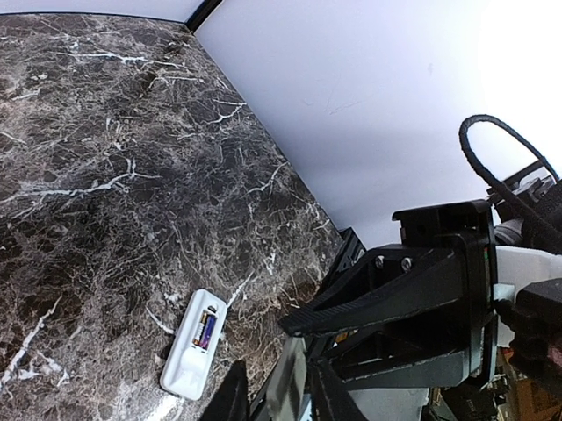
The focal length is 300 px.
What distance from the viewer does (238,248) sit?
17.89 inches

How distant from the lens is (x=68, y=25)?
1.234 ft

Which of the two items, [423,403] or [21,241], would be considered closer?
[21,241]

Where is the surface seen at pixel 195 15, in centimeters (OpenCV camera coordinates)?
(-22.2, -55.7, 71.0)

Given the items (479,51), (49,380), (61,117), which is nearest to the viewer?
(49,380)

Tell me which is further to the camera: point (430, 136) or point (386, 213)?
point (386, 213)

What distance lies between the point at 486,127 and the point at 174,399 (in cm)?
74.5

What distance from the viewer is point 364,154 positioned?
2.273ft

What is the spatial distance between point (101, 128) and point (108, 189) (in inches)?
3.87

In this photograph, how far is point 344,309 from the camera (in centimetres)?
11.0

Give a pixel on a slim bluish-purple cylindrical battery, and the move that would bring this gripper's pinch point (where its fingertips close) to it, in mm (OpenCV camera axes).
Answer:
(208, 326), offset (-79, 80, 237)

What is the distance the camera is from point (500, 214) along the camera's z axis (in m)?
0.20

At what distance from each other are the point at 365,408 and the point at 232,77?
851 mm

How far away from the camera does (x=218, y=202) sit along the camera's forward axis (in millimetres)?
469

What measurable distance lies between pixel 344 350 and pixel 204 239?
0.31 m

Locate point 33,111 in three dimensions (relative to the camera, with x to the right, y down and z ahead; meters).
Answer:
(-0.308, -0.129, 0.286)

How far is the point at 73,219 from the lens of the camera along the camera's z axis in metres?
0.28

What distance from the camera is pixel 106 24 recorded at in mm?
453
